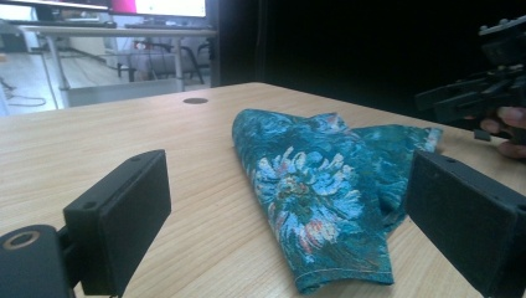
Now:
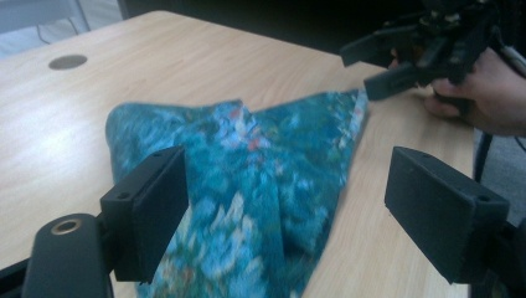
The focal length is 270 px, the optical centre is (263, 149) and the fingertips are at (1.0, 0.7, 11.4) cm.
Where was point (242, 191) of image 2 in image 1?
[342, 153]
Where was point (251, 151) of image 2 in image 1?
[347, 135]
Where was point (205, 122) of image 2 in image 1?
[309, 121]
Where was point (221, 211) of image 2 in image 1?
[326, 161]
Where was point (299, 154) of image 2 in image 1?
[382, 151]
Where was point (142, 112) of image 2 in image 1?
[262, 113]
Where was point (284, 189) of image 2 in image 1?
[373, 163]
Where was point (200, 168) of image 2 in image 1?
[308, 139]
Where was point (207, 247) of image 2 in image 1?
[316, 178]
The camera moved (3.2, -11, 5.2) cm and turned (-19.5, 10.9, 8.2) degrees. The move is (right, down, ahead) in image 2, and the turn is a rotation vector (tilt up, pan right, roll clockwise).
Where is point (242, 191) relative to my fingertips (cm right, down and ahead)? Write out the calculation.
Same point in image 1: (342, 153)
Lens distortion: small
Without the rotation = (342, 153) rotated by (19.5, -10.9, -8.2) degrees = (284, 51)
Disparity in y = 51 - 191 = -140 px
Pixels from centre = 51 - 149 = -98 px
Depth = (focal length * move down - pixels from centre * move ahead) / disparity = (270 * (-11) - (-98) * 5.2) / (-140) = (-2970 - (-509.6)) / (-140) = -2460.4 / (-140) = 17.6 cm
Right of the camera = (x - centre x) * depth / focal length = (242 - 263) * 17.6 / 270 = -1.4 cm
Down from the camera = (y - centre y) * depth / focal length = (191 - 149) * 17.6 / 270 = 2.7 cm
From the fingertips = (right, down, depth) - fingertips = (-1.4, 2.7, 17.6) - (1.0, 0.7, 11.4) = (-2.4, 2.0, 6.2) cm
Would closing now pinch that exact spot? no
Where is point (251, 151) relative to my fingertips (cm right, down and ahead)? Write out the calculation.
Same point in image 1: (347, 135)
Lens distortion: small
Without the rotation = (347, 135) rotated by (19.5, -10.9, -8.2) degrees = (288, 31)
Disparity in y = 31 - 151 = -120 px
Pixels from centre = 31 - 149 = -118 px
Depth = (focal length * move down - pixels from centre * move ahead) / disparity = (270 * (-11) - (-118) * 5.2) / (-120) = (-2970 - (-613.6)) / (-120) = -2356.4 / (-120) = 19.6 cm
Right of the camera = (x - centre x) * depth / focal length = (251 - 263) * 19.6 / 270 = -0.9 cm
Down from the camera = (y - centre y) * depth / focal length = (151 - 149) * 19.6 / 270 = 0.1 cm
From the fingertips = (right, down, depth) - fingertips = (-0.9, 0.1, 19.6) - (1.0, 0.7, 11.4) = (-1.9, -0.6, 8.2) cm
Would closing now pinch that exact spot? no
